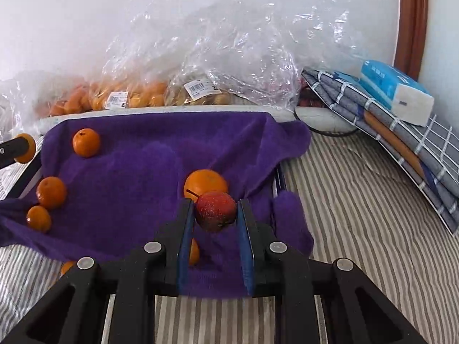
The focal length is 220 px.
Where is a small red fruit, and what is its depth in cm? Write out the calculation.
Pixel: (215, 208)
Edge pixels: (215, 191), (215, 232)
Size in pixels = 232 - 191 = 41 px
Actual size ~ 2.2 cm
Depth = focal length * actual size / size in pixels = 220 * 2.2 / 41 = 11.8 cm
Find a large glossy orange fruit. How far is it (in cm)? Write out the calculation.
Pixel: (203, 180)
Edge pixels: (183, 189), (223, 178)
Size in pixels = sqrt((223 - 183)**2 + (189 - 178)**2) = 41 px
Actual size ~ 3.8 cm
Depth = focal length * actual size / size in pixels = 220 * 3.8 / 41 = 20.4 cm
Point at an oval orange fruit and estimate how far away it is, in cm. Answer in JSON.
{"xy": [38, 216], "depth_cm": 17.5}
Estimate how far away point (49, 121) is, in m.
0.337
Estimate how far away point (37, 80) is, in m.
0.316
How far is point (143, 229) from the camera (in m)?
0.193
